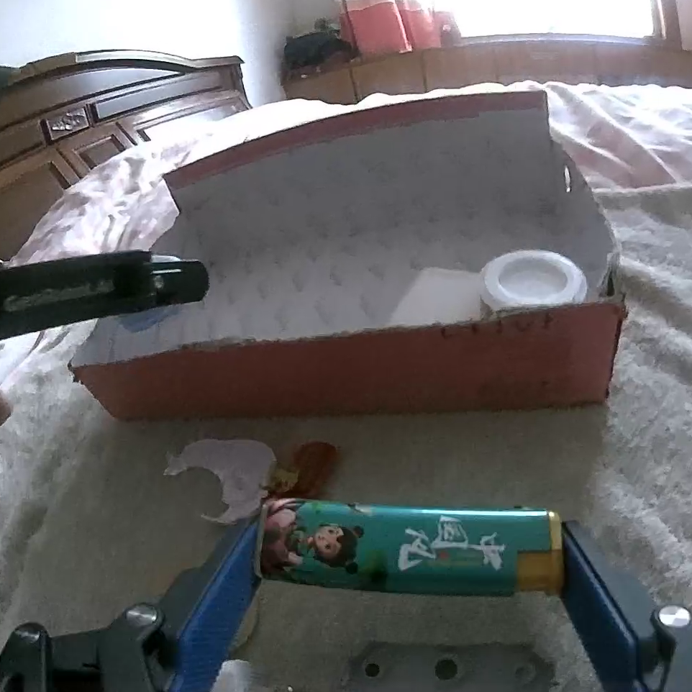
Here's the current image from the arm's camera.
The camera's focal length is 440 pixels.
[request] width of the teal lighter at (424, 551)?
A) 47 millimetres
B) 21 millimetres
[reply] B) 21 millimetres
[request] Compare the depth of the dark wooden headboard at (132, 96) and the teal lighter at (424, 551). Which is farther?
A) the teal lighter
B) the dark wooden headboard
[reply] B) the dark wooden headboard
